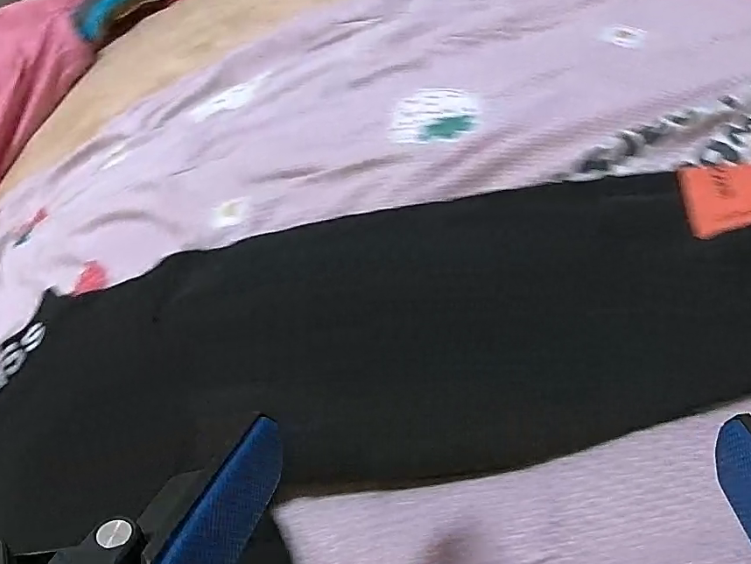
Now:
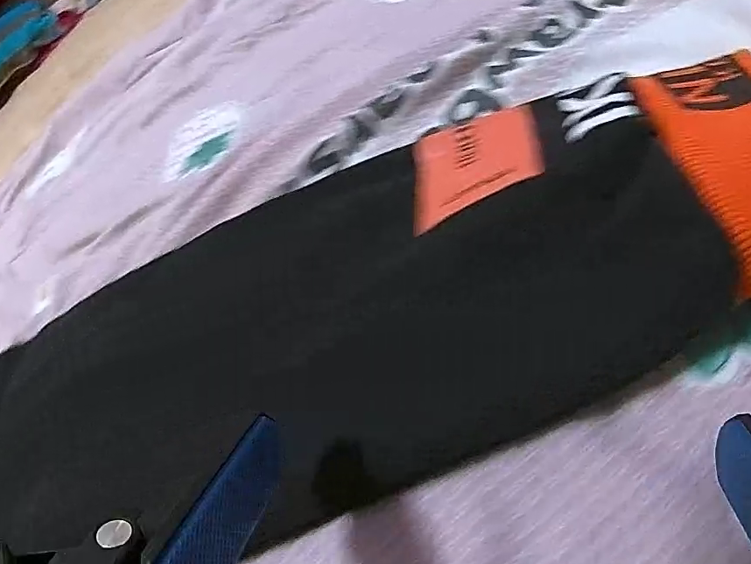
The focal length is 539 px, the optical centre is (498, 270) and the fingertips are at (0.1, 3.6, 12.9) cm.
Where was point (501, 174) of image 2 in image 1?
out of view
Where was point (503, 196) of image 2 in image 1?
out of view
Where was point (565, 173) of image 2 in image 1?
out of view
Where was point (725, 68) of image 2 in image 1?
out of view
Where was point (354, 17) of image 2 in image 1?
[585, 48]
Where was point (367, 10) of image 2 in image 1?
[596, 45]
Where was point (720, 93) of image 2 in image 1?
out of view
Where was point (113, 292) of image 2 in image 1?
[351, 224]
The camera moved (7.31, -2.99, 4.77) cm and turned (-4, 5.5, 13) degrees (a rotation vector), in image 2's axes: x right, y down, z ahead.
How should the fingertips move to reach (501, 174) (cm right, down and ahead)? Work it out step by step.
Same point in image 1: out of view, so can't triangulate
Depth ≈ 14.1 cm
Right of the camera = (x - centre x) · depth / focal length = (501 - 498) · 14.1 / 539 = 0.1 cm
Down from the camera = (y - centre y) · depth / focal length = (174 - 270) · 14.1 / 539 = -2.5 cm
Offset = (right, down, depth) - fingertips = (0.1, -2.5, 14.1) - (0.1, 3.6, 12.9) = (0.0, -6.1, 1.2) cm
Between the fingers? no
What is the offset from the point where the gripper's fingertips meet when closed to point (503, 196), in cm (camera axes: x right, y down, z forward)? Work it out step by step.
Same point in image 1: out of view, so can't triangulate
Depth ≈ 13.4 cm
Right of the camera = (x - centre x) · depth / focal length = (503 - 498) · 13.4 / 539 = 0.1 cm
Down from the camera = (y - centre y) · depth / focal length = (196 - 270) · 13.4 / 539 = -1.8 cm
Offset = (right, down, depth) - fingertips = (0.1, -1.8, 13.4) - (0.1, 3.6, 12.9) = (0.0, -5.4, 0.5) cm
Between the fingers? no
